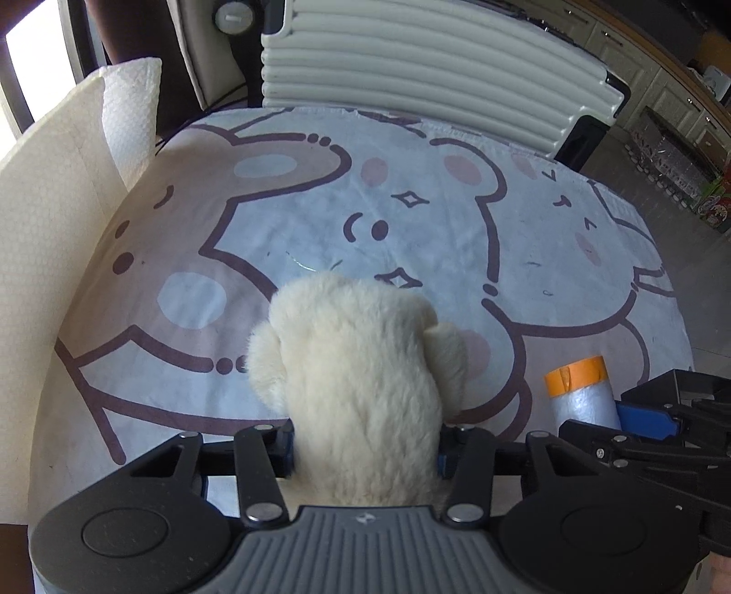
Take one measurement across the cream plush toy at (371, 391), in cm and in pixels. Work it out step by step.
Physical span ≈ 8.1 cm
Edge pixels: (258, 396), (464, 387)
Span in pixels = √((464 - 258)² + (396 - 387)²) = 206 px
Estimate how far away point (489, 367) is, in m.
0.246
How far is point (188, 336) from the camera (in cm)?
22.8
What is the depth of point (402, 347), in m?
0.114
